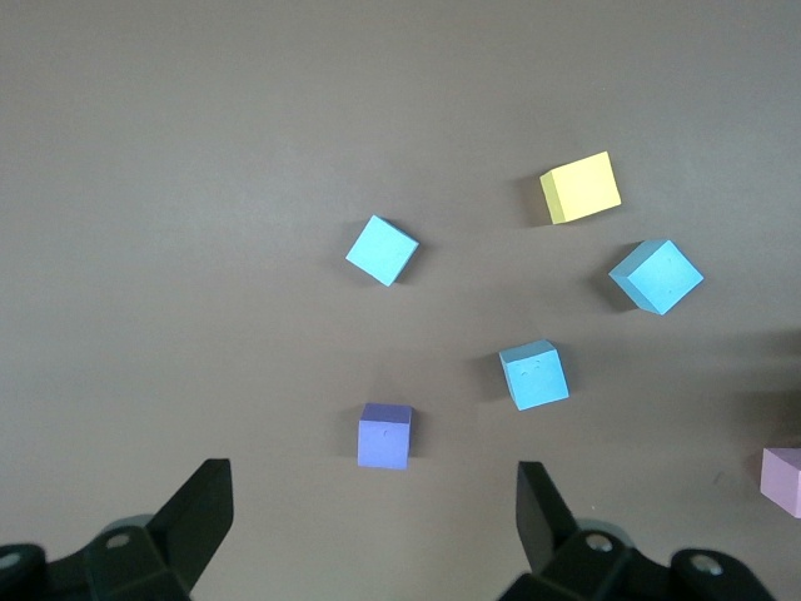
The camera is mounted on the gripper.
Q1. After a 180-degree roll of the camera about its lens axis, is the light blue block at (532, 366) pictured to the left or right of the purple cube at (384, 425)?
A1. left

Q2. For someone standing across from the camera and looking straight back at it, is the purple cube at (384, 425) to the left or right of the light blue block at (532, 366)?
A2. right

